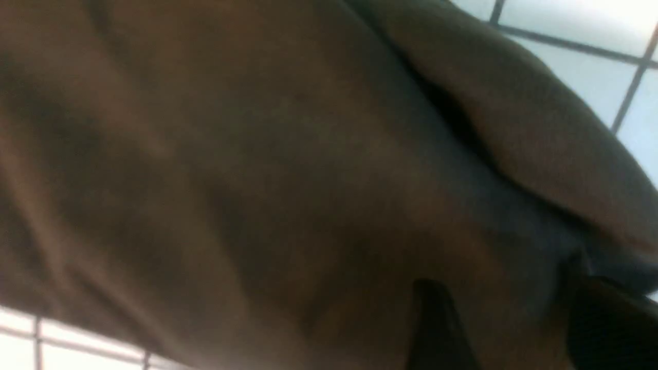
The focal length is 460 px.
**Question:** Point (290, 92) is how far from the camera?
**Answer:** 13.3 cm

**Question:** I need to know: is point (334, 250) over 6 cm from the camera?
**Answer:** yes

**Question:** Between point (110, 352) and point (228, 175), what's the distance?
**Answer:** 11.1 cm

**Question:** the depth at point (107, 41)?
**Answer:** 13.4 cm

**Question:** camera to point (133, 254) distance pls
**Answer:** 14.8 cm

